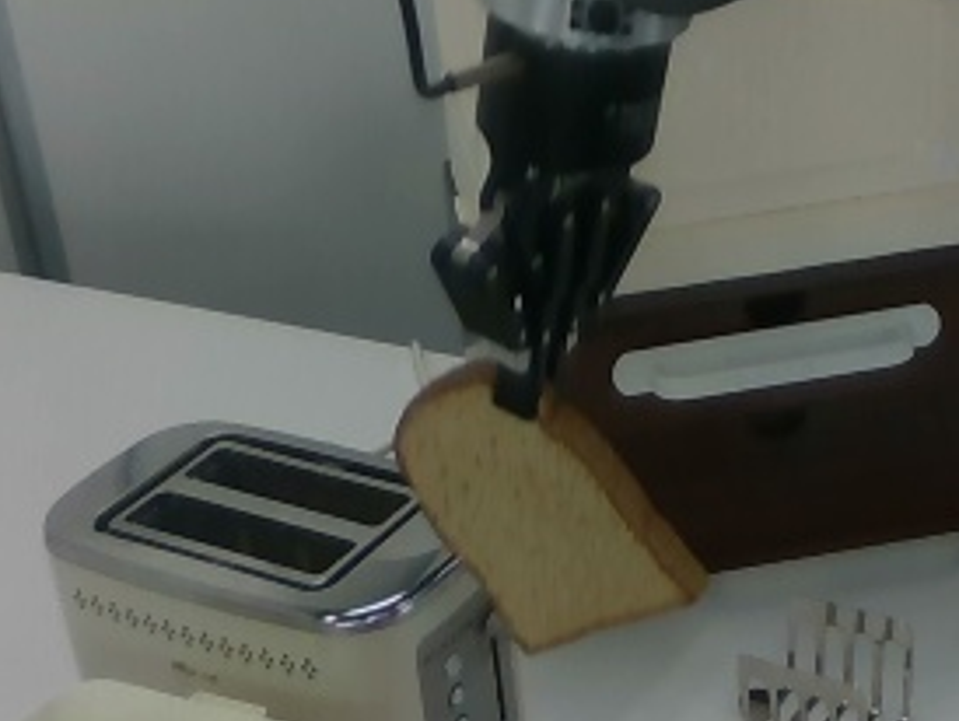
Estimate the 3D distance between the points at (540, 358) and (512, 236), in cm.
7.2
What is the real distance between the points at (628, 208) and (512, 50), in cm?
11.7
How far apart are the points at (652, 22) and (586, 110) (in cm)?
4.3
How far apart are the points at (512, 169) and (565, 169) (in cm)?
2.2
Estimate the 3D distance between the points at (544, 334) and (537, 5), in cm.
15.4
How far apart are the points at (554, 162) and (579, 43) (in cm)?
4.8
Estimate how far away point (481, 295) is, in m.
0.862
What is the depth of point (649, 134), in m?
0.860
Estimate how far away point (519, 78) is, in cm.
83.5
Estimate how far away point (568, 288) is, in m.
0.917
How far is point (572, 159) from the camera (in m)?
0.844
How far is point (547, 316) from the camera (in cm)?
90.7
